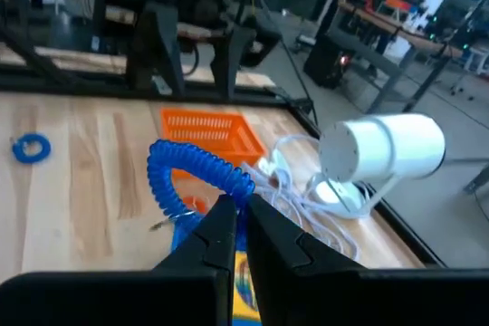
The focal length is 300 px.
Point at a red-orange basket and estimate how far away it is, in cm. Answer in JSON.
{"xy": [217, 131], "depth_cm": 53.6}
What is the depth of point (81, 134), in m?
0.463
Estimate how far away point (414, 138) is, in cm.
41.5
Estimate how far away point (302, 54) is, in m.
3.935
